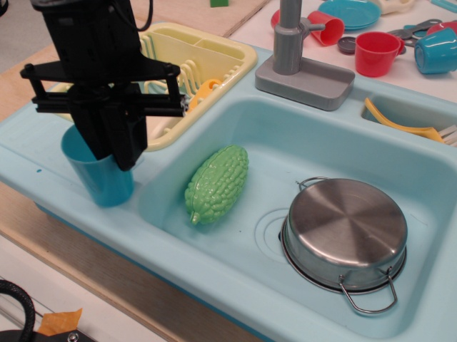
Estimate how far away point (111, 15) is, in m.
0.238
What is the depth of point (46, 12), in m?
0.213
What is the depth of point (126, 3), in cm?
25.2
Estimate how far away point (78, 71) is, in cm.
24.3
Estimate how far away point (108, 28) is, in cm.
23.6
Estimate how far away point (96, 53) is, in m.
0.232
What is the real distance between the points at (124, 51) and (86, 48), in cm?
2.7
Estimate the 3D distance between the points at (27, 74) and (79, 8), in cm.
7.1
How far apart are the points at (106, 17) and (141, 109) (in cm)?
5.4
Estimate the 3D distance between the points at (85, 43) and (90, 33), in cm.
0.7
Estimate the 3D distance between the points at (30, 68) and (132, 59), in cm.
6.5
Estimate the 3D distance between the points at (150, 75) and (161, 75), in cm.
0.7
